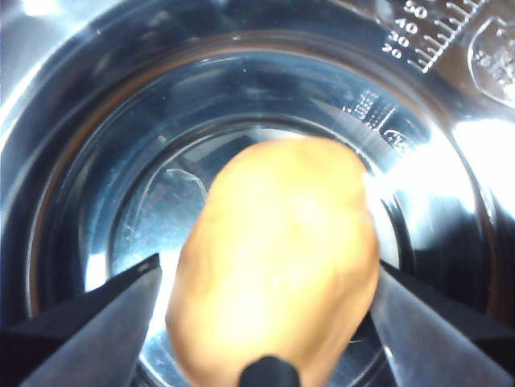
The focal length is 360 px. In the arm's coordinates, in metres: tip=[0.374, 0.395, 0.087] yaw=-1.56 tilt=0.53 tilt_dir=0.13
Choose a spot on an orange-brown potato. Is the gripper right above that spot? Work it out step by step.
Orange-brown potato: at (278, 250)
Going straight down, the gripper lands at: (263, 262)
Gap right in the picture ≈ 0.006 m
Gap up in the picture ≈ 0.005 m
Picture right, in the arm's axes = (cos(yaw), sin(yaw)) = (cos(-1.56), sin(-1.56)) = (0.011, -1.000)
Picture up, in the arm's axes = (-sin(yaw), cos(yaw)) = (1.000, 0.011)
Move = gap right × picture right + gap up × picture up = 0.006 × (0.011, -1.000) + 0.005 × (1.000, 0.011) = (0.005, -0.006) m
New position = tip + move = (0.374, 0.395) + (0.005, -0.006) = (0.379, 0.389) m
Distance to move = √(0.005² + (-0.006)²) = 0.008 m
Lined up (within 0.02 m)? 0.008 < 0.02, so yes
